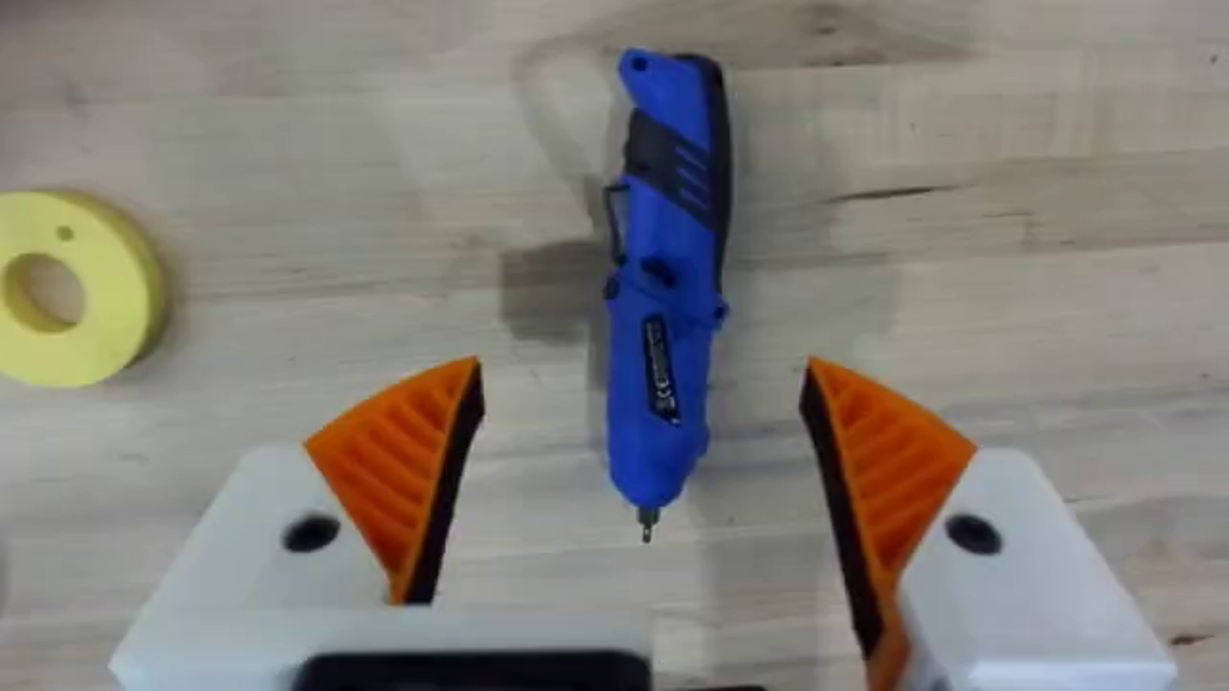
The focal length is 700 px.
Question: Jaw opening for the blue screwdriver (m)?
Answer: ~0.052 meters.

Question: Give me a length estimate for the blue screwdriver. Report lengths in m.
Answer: ~0.202 meters.

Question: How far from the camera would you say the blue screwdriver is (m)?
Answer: ~0.298 meters.

